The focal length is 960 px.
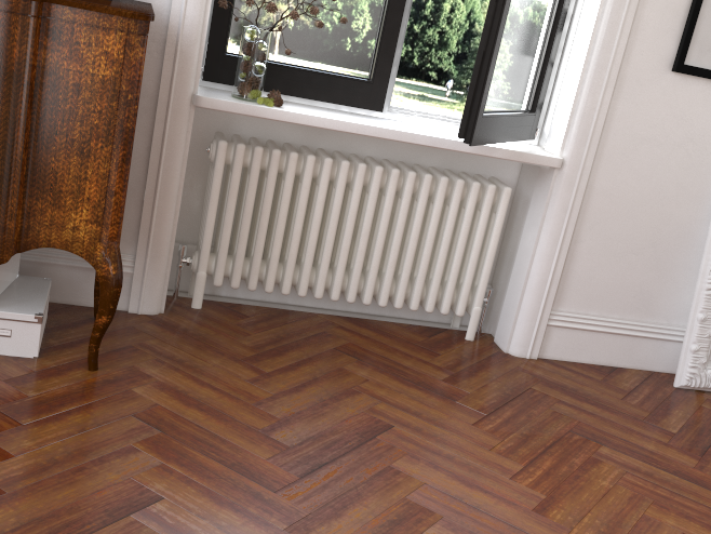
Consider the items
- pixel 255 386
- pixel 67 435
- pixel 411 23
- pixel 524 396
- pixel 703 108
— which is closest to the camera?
pixel 67 435

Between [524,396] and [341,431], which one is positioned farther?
[524,396]

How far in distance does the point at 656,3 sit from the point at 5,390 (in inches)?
114

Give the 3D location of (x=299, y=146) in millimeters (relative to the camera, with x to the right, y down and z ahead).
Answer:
(-243, -525, 4194)

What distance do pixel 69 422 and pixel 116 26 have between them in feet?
3.96

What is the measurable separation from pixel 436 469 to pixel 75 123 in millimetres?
1580

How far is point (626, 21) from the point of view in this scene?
390 centimetres

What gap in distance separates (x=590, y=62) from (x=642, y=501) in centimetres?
179

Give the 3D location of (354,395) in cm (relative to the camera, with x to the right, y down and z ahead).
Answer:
(0, 47, 352)

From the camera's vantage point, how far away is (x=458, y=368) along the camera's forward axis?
4.01 metres

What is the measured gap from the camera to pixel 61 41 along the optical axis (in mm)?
2886

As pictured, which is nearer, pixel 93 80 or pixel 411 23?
pixel 93 80

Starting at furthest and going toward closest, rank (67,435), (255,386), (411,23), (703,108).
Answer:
(411,23) > (703,108) > (255,386) > (67,435)

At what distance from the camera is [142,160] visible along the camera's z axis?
3.69 meters

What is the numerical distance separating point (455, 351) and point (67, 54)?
6.88 feet

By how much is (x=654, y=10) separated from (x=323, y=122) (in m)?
1.43

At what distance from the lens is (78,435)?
9.25ft

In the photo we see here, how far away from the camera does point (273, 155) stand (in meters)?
3.91

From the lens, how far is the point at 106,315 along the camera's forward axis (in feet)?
10.4

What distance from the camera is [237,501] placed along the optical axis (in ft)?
8.70

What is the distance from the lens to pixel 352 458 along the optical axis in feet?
9.96

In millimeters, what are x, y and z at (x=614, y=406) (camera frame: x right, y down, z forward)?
(1063, 576, 3944)

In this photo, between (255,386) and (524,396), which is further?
(524,396)
